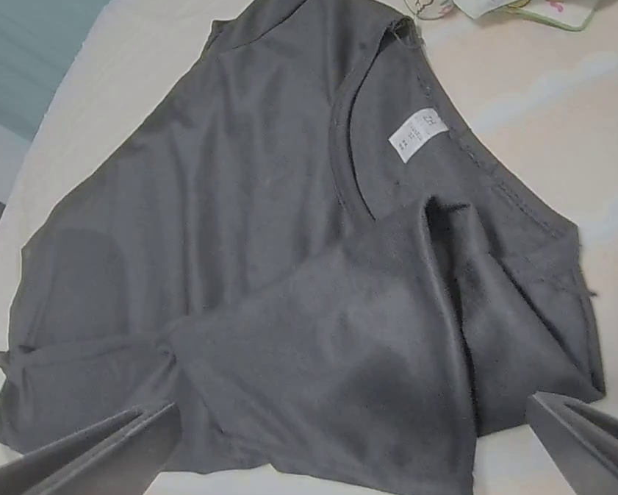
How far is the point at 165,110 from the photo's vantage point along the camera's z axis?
0.38 m

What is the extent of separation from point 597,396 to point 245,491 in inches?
7.05

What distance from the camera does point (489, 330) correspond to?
139 millimetres

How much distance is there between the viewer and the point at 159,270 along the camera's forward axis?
0.28 meters

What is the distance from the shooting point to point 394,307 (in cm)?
15.6

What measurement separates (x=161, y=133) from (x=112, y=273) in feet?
0.50

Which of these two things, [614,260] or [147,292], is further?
[147,292]

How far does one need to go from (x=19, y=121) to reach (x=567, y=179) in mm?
2914

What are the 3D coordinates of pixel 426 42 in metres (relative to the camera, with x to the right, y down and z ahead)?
(0.074, -0.131, 0.217)

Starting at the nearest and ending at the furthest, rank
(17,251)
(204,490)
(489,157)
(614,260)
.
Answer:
(614,260) < (489,157) < (204,490) < (17,251)

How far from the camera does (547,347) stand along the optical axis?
12.4 centimetres

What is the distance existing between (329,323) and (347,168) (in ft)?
0.29

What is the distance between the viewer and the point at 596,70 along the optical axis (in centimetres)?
14.8

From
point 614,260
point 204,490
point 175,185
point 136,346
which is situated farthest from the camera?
point 175,185

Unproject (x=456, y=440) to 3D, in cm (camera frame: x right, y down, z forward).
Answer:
(5.7, 7.8, 13.6)

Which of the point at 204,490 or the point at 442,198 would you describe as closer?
the point at 442,198

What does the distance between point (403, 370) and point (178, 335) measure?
14.7cm

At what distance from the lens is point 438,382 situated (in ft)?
0.47

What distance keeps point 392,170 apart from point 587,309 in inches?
4.64

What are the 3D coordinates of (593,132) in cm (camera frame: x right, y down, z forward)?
(13.0, -5.1, 14.2)

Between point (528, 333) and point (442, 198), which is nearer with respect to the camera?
point (528, 333)

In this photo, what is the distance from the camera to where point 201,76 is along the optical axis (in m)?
0.35

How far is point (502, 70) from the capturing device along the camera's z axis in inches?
7.12
